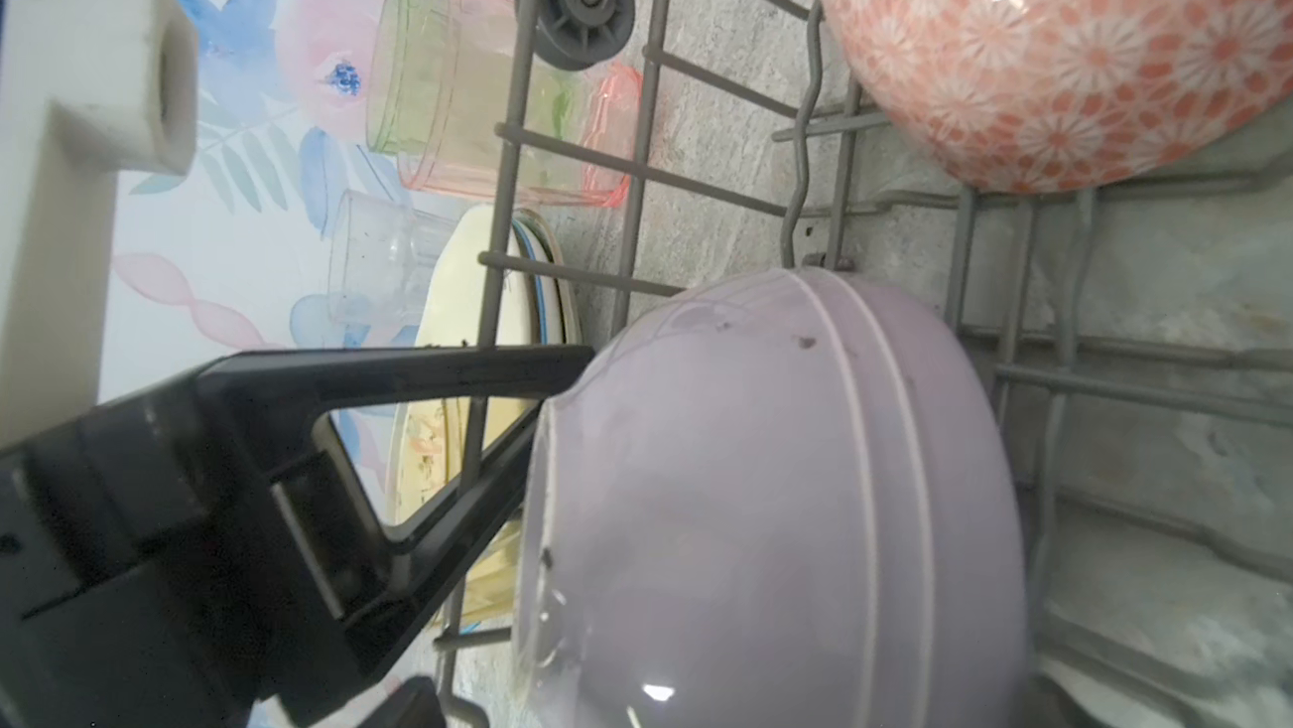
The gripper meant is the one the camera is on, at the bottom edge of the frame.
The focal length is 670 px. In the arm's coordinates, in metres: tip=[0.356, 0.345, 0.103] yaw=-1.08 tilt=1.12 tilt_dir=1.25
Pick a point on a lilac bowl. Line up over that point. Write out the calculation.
Lilac bowl: pixel (780, 564)
Spot straight below the gripper: (714, 717)
Gap right in the picture ≈ 0.012 m
Gap up in the picture ≈ 0.020 m
Picture right, in the arm's axes = (cos(yaw), sin(yaw)) = (cos(-1.08), sin(-1.08)) = (0.471, -0.882)
Picture up, in the arm's axes = (-sin(yaw), cos(yaw)) = (0.882, 0.471)
Move = gap right × picture right + gap up × picture up = 0.012 × (0.471, -0.882) + 0.020 × (0.882, 0.471) = (0.023, -0.001) m
Goal = tip + move = (0.356, 0.345) + (0.023, -0.001) = (0.379, 0.344) m
Distance to move = √(0.023² + (-0.001)²) = 0.023 m
Lined up to begin with (within 0.02 m)? 0.023 ≥ 0.02, so no
